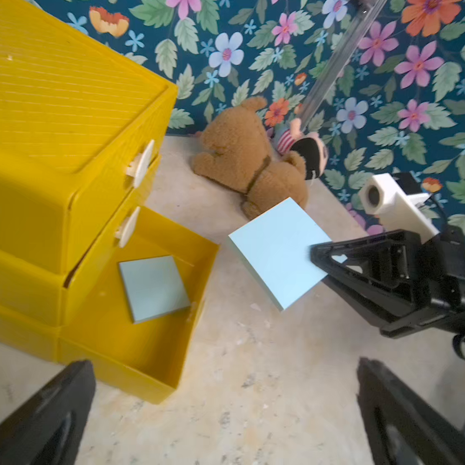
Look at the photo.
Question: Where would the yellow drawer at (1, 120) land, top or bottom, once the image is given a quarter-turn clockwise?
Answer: top

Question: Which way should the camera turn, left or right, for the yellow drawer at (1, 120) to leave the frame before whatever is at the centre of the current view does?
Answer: right

